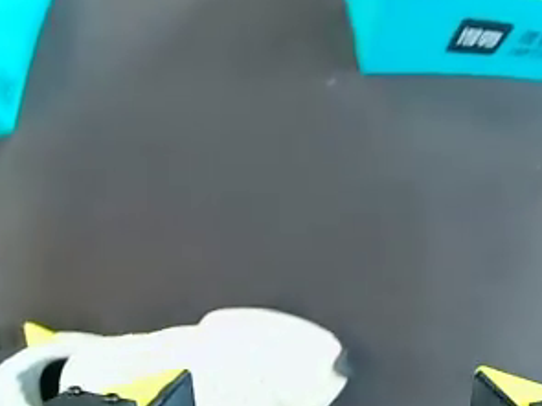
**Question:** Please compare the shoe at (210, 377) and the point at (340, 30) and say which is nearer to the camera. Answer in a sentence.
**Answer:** Pretty sure it's the shoe at (210, 377).

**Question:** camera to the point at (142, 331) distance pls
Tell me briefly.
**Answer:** Around 32.5 centimeters.

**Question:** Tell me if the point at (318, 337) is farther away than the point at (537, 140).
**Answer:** nope

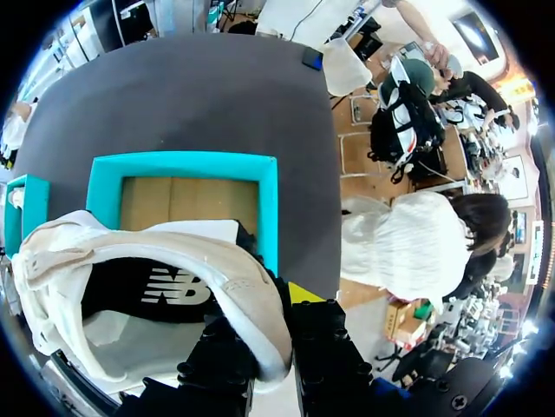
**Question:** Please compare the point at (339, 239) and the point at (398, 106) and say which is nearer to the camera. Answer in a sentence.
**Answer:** Pretty sure it's the point at (339, 239).

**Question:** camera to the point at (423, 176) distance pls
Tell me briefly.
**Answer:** Around 154.6 centimeters.

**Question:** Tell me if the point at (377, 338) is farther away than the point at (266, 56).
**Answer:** yep

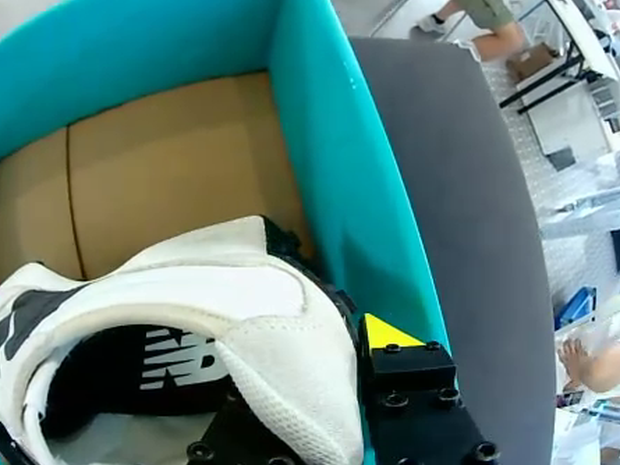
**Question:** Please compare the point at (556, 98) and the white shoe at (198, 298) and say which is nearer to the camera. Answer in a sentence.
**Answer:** Pretty sure it's the white shoe at (198, 298).

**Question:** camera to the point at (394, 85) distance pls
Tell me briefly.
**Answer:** Around 28.8 centimeters.

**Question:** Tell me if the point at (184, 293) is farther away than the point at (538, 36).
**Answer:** nope

